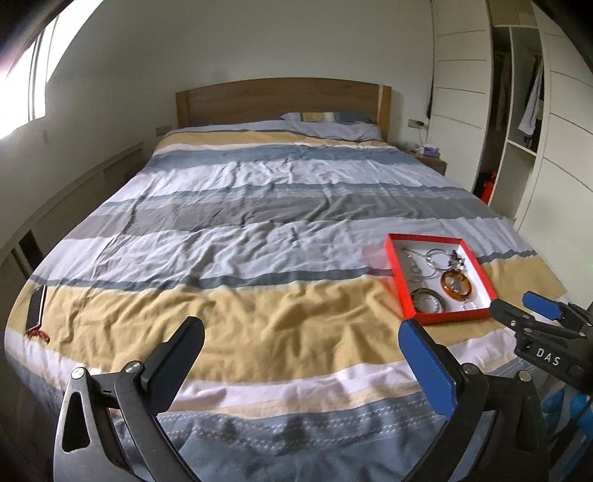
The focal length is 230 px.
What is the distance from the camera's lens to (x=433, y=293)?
0.373 meters

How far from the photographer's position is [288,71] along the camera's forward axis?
1441mm

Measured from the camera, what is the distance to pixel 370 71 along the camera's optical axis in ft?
4.770

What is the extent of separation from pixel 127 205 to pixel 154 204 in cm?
14.5

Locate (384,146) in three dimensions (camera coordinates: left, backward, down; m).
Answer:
(-0.569, -1.377, -0.729)

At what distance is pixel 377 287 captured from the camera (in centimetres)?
38.0

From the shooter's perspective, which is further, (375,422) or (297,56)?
(297,56)

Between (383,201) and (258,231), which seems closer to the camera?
(258,231)

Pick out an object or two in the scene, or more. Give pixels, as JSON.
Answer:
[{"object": "amber bangle", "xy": [457, 284]}, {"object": "phone", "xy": [35, 308]}]

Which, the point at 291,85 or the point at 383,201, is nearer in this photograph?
the point at 383,201

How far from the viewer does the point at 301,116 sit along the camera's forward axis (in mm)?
1595

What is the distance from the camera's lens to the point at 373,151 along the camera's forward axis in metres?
1.246

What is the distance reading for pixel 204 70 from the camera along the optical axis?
1332 millimetres

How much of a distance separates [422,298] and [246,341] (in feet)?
1.014

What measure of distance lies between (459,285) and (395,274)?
0.155 m

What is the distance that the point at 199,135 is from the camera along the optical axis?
131.7 centimetres

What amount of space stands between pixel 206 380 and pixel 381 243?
0.436 metres

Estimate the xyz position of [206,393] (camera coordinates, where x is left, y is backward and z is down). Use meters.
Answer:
(0.118, -0.229, 0.176)
